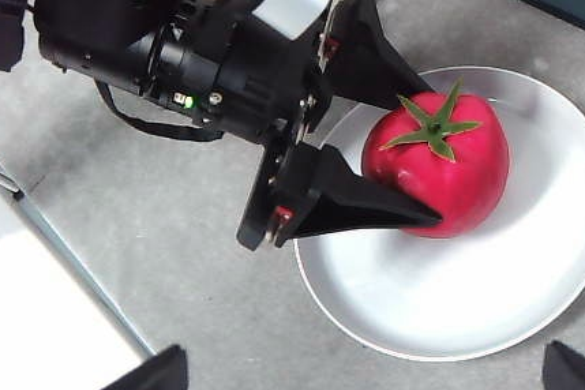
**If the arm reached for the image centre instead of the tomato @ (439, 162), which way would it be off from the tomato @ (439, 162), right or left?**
left

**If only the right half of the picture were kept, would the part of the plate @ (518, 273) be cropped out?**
no

